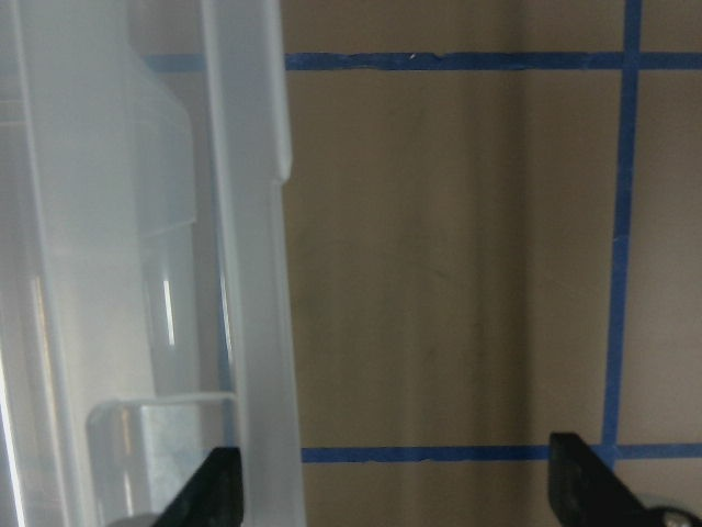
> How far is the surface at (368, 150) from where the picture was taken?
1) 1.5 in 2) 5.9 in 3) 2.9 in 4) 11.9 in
4
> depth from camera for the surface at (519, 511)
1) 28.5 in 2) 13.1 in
2
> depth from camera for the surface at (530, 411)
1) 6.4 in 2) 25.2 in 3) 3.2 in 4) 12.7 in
4
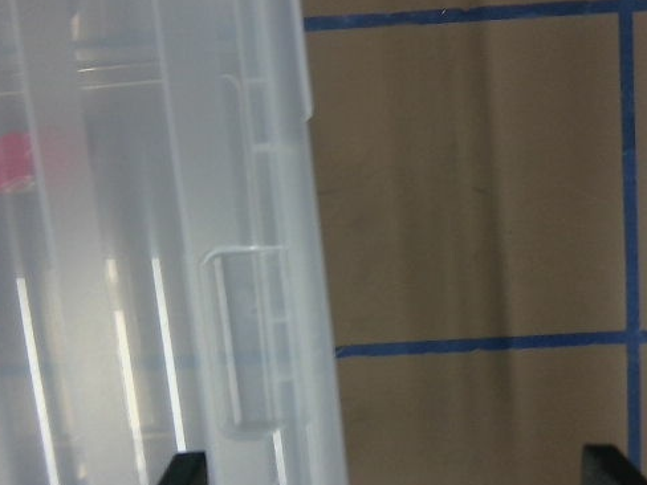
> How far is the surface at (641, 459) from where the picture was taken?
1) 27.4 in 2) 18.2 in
2
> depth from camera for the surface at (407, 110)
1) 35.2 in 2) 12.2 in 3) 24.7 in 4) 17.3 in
4
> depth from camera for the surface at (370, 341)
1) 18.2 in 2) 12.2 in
1
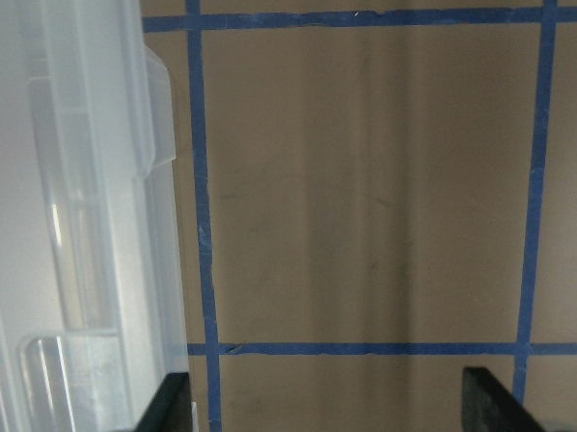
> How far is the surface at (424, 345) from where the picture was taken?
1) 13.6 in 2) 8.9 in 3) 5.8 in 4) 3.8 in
1
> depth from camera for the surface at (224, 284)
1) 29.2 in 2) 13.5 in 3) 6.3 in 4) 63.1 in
2
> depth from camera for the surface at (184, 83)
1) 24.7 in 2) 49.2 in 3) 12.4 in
3
